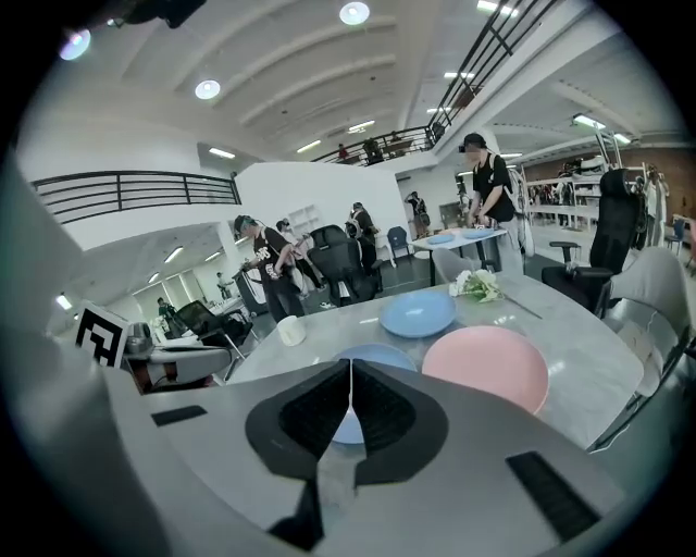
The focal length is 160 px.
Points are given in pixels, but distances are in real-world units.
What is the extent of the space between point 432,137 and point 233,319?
21.469 feet

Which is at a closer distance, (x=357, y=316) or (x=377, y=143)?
(x=357, y=316)

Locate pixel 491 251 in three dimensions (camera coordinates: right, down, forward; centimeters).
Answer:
(131.2, -26.6, 125.2)

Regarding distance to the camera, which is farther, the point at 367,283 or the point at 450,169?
the point at 450,169

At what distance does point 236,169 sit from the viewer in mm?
3934

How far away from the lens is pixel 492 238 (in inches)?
47.26

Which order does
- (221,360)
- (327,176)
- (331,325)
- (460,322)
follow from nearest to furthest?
(221,360) → (460,322) → (331,325) → (327,176)

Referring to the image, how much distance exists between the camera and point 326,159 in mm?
4628

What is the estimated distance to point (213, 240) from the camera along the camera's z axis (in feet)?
13.017

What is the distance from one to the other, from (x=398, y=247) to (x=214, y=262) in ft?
17.210

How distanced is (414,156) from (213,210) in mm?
5742

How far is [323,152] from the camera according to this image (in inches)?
187.66

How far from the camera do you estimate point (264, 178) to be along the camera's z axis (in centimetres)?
342.9

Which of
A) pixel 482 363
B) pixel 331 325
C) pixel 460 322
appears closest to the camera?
pixel 482 363

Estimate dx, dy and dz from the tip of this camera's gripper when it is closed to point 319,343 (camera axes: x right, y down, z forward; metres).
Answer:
(-0.106, 0.170, 0.445)

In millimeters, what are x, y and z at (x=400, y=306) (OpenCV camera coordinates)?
(182, 96, 582)

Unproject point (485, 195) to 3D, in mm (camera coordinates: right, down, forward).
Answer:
(1203, -761, 1125)

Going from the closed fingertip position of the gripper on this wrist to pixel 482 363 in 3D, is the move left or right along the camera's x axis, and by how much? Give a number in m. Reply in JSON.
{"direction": "right", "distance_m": 0.281}

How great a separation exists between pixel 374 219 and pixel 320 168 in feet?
5.745

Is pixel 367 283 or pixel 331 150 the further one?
pixel 331 150

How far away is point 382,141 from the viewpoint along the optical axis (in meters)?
4.299

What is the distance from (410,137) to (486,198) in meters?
4.974

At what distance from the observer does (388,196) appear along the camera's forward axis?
3407 millimetres

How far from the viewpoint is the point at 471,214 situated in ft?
4.399

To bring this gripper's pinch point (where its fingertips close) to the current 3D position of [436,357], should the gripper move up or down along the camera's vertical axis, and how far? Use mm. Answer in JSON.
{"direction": "down", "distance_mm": 118}

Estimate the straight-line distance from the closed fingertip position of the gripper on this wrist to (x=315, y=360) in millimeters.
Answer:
424

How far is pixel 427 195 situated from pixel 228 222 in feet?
19.582
